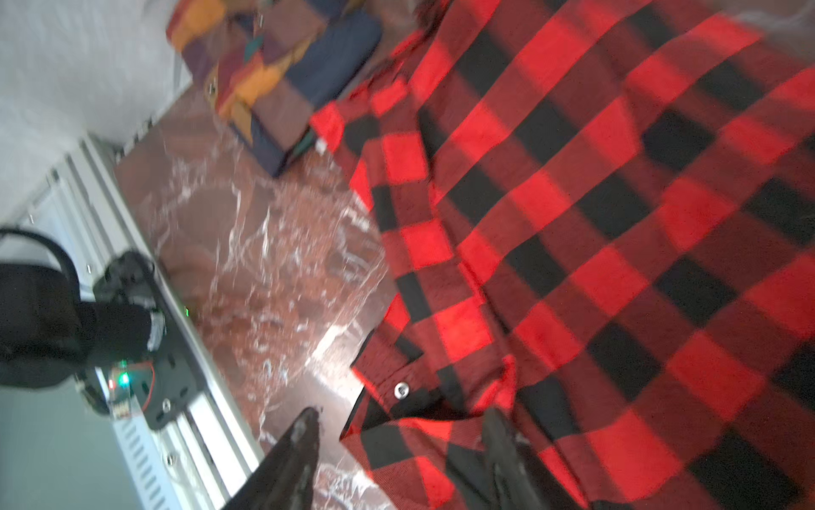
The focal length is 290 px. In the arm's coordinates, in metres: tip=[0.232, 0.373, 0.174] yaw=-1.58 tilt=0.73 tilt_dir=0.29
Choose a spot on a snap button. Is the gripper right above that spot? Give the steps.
Snap button: at (400, 390)
Where the gripper would land: (439, 365)
Error right in the picture ≈ -0.035 m
Error up in the picture ≈ -0.020 m
Picture right, in the arm's axes = (cos(yaw), sin(yaw)) = (cos(-1.58), sin(-1.58)) = (-0.009, -1.000)
Picture up, in the arm's axes = (-sin(yaw), cos(yaw)) = (1.000, -0.009)
Move = error right × picture right + error up × picture up = -0.035 × (-0.009, -1.000) + (-0.020) × (1.000, -0.009) = (-0.020, 0.035) m
Goal = tip + move = (0.232, 0.373) + (-0.020, 0.035) = (0.212, 0.408) m
Distance to move = √((-0.020)² + 0.035²) = 0.040 m
Lined up (within 0.02 m)? 0.040 ≥ 0.02, so no
